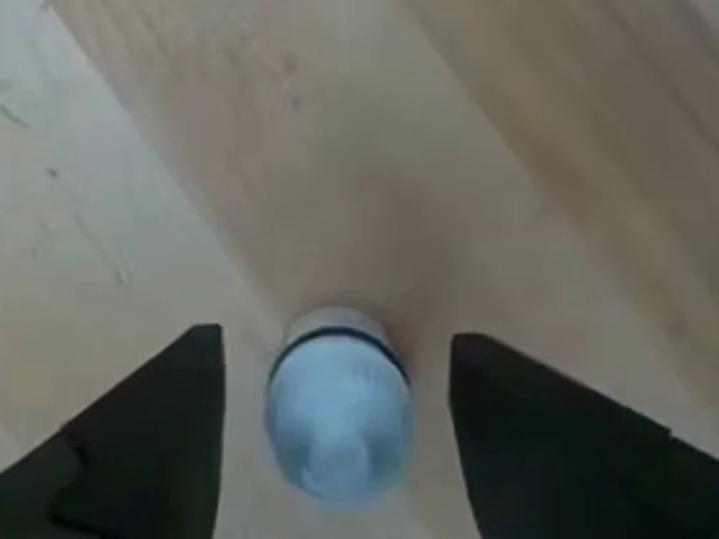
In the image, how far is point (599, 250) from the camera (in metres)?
0.129

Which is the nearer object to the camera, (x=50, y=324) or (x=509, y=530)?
(x=509, y=530)

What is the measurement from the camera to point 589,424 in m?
0.081

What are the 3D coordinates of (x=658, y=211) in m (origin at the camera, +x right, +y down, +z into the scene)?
(0.044, -0.009, 0.129)

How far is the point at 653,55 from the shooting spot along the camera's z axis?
0.127m

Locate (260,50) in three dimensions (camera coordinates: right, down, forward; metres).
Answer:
(-0.015, -0.034, 0.125)

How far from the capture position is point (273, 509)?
13.2 cm

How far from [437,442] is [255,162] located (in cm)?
5.1

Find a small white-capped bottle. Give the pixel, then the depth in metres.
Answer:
[335, 406], 0.095 metres

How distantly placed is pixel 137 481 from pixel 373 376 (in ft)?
0.127

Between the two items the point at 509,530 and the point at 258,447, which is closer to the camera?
the point at 509,530

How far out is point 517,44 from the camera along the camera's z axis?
12.6cm

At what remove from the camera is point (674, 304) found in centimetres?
13.0

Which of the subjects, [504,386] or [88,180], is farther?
[88,180]

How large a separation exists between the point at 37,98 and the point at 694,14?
0.101 meters

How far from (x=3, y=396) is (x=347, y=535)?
0.193ft

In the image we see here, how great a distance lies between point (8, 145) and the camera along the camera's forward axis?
0.126m

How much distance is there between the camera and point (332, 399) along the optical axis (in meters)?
0.096
